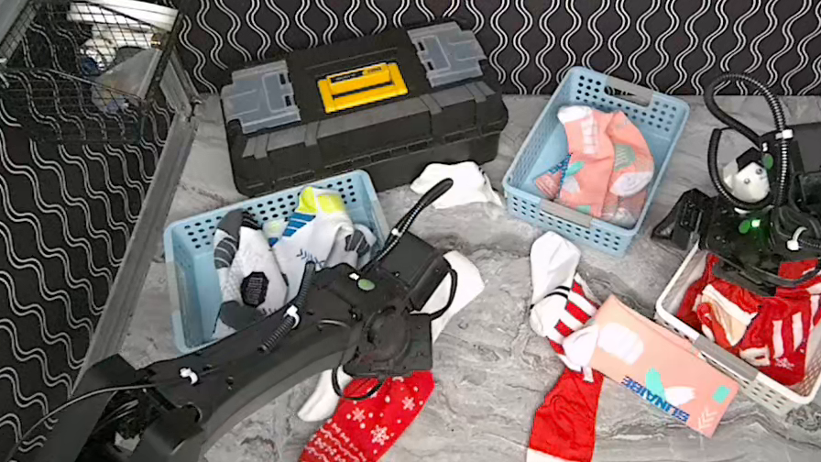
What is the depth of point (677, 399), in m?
0.87
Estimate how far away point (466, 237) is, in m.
1.04
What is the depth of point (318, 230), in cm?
96.1
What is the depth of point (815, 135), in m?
0.64
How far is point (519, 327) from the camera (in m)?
0.95
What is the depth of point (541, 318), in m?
0.92
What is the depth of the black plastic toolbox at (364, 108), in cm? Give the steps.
Physical span ~ 21.1 cm
Opposite edges: (352, 40), (375, 177)
Span in the image = sqrt((375 - 352)**2 + (177 - 40)**2) = 139 px
Focal length ~ 680 px
Distance from the camera = focal length * physical span / span in the image = 680 * 21.1 / 139 = 103.2 cm
